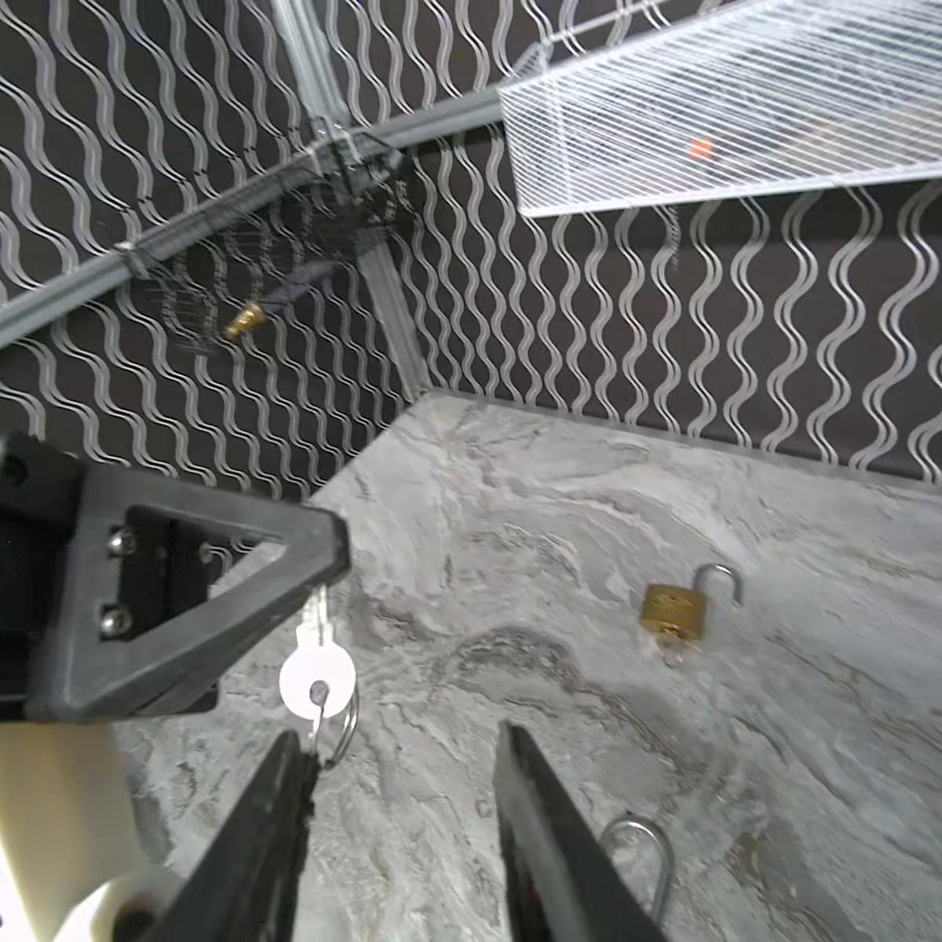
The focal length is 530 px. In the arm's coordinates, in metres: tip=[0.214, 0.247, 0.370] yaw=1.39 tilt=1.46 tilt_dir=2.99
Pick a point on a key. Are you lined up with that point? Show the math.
Key: at (325, 655)
Where the gripper would land if lowered vertically: below the image
Error right in the image ~ -0.026 m
Error up in the image ~ 0.041 m
Image right, in the arm's axes = (cos(yaw), sin(yaw)) = (cos(1.39), sin(1.39)) = (0.180, 0.984)
Image up, in the arm's axes = (-sin(yaw), cos(yaw)) = (-0.984, 0.180)
Move = error right * image right + error up * image up = -0.026 * (0.180, 0.984) + 0.041 * (-0.984, 0.180) = (-0.045, -0.018) m
New position = tip + move = (0.214, 0.247) + (-0.045, -0.018) = (0.169, 0.229) m
Length of the move = sqrt((-0.045)**2 + (-0.018)**2) = 0.048 m
Lined up (within 0.02 m)? 0.048 >= 0.02, so no
